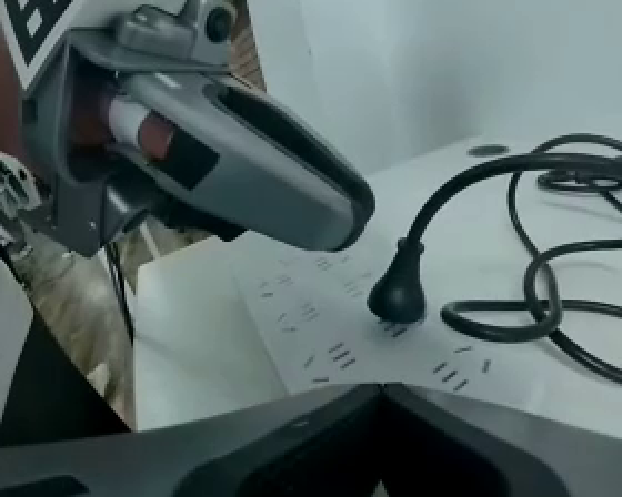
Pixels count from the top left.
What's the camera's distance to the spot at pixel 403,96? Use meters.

It's about 0.754 meters away.

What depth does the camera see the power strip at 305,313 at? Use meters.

0.213 meters.

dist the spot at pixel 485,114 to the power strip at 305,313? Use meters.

Straight line: 0.560 meters.

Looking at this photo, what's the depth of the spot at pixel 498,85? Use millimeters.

The camera is 494 millimeters from the spot at pixel 498,85.

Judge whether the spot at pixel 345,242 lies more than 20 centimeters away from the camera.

No

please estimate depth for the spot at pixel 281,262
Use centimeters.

The depth is 28.5 centimeters.

